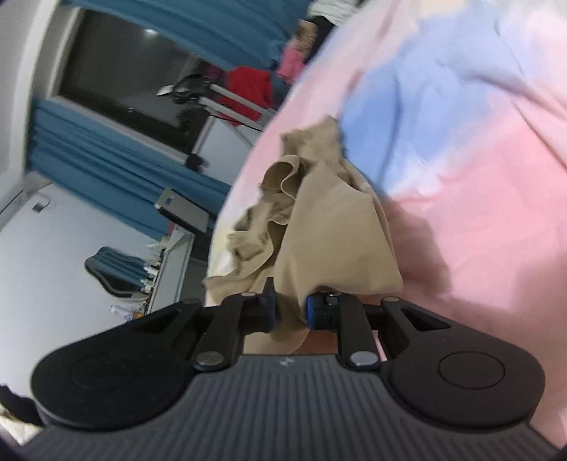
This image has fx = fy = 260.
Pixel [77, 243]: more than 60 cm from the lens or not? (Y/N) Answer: Y
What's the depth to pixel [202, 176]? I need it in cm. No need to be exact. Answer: 183 cm, roughly.
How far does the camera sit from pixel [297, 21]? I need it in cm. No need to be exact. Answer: About 129 cm from the camera.
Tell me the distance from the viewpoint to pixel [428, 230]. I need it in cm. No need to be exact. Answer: It's about 21 cm away.
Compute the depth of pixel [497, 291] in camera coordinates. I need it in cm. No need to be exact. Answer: It's about 13 cm away.
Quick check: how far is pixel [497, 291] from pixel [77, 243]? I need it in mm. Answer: About 2202 mm.
